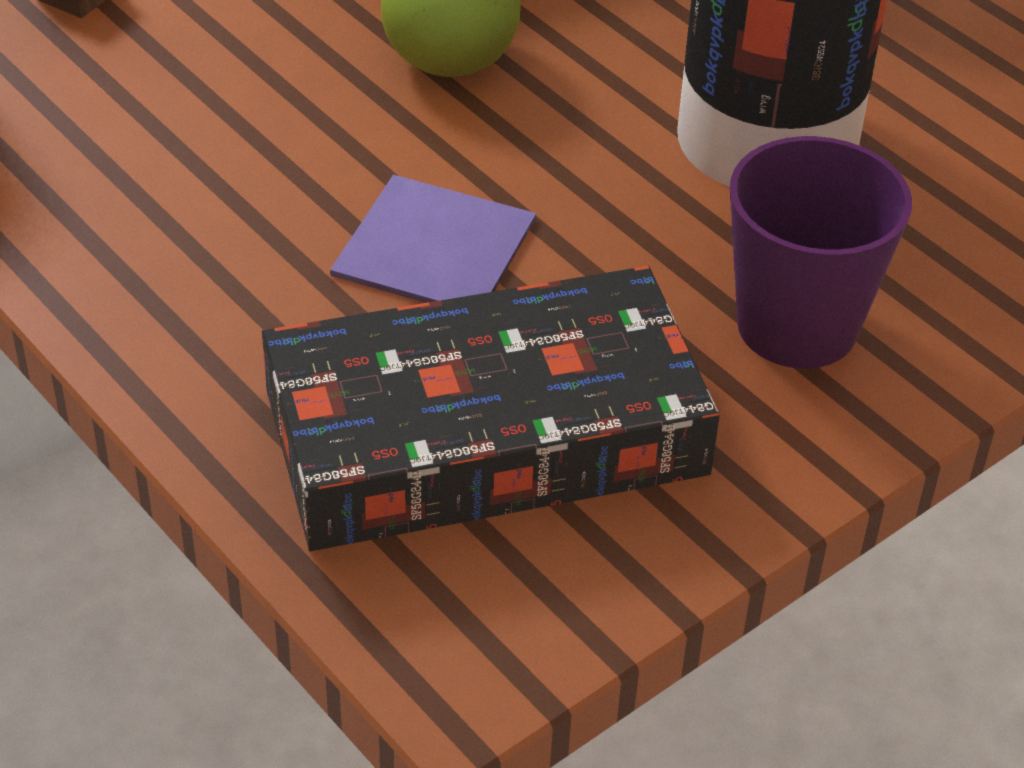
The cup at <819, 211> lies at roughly 885 mm from the camera.
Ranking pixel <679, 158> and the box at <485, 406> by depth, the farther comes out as pixel <679, 158>.
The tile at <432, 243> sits 921 mm from the camera.
